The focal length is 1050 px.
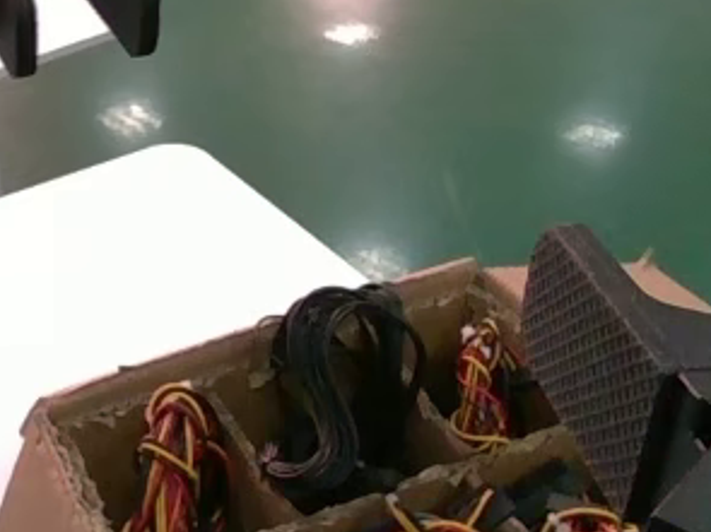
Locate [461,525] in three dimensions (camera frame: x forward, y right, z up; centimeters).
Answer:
(45.3, 4.0, -10.5)

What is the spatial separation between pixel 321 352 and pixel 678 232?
1.83m

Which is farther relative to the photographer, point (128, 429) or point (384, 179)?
point (384, 179)

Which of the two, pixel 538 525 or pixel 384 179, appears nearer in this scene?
pixel 538 525

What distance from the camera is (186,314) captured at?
954 millimetres

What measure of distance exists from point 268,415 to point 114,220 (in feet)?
1.87

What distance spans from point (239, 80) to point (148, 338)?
1807mm

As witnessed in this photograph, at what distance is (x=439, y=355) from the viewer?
22.70 inches

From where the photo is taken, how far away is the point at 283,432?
53.5cm

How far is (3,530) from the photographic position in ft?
1.67

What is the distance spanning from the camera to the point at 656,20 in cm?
303.8

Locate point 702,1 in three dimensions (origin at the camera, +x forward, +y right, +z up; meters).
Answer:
(3.175, 0.944, 0.750)

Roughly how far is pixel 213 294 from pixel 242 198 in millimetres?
169

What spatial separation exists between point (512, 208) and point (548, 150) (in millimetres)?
266

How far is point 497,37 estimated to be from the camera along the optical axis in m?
2.92

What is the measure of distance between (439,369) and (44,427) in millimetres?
209

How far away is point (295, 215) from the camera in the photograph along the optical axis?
217.5 cm

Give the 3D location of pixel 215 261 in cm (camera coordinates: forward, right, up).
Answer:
(102.2, -13.8, 0.5)

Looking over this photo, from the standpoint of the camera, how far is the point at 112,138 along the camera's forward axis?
93.79 inches

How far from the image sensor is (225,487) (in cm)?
51.0
